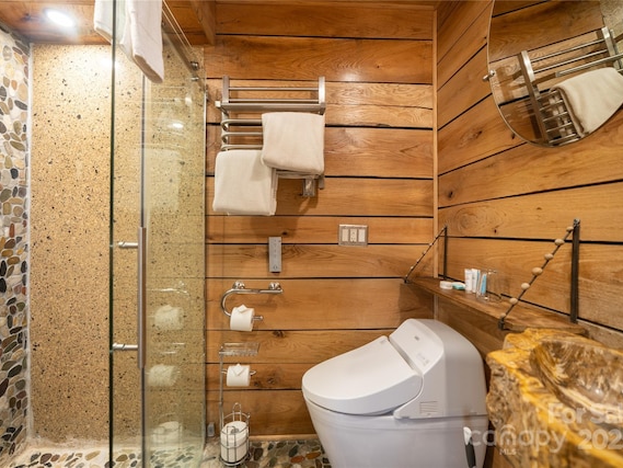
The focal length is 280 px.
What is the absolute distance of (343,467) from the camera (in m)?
1.07

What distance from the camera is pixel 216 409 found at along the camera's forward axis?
4.82 feet

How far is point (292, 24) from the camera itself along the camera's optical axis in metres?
1.47

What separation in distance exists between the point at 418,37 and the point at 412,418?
182 cm

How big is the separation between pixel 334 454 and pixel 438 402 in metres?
0.45

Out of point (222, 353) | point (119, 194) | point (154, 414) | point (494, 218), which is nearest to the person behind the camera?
point (119, 194)

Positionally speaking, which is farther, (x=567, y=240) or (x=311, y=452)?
(x=311, y=452)

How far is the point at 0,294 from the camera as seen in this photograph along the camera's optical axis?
131cm

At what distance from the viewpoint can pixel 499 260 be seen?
1.09 metres

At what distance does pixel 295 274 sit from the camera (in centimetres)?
149

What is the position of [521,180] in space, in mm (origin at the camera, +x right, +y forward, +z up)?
(761, 1003, 194)

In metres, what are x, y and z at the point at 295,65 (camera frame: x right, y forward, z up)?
(-0.09, 1.48, 0.90)

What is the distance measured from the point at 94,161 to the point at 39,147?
0.27 meters

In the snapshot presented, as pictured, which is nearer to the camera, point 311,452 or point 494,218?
point 494,218

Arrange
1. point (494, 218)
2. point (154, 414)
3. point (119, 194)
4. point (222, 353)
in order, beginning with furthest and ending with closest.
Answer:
point (222, 353), point (494, 218), point (154, 414), point (119, 194)

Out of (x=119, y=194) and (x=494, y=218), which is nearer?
(x=119, y=194)

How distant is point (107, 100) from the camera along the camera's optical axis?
1.46 meters

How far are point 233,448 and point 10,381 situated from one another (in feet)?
3.77

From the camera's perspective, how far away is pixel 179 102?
1128 millimetres

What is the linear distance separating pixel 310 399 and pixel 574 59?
1.41m

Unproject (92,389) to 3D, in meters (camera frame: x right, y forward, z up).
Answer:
(-1.15, 1.46, -0.82)

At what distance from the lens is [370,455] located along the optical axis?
3.40ft

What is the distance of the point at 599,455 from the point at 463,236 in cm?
106
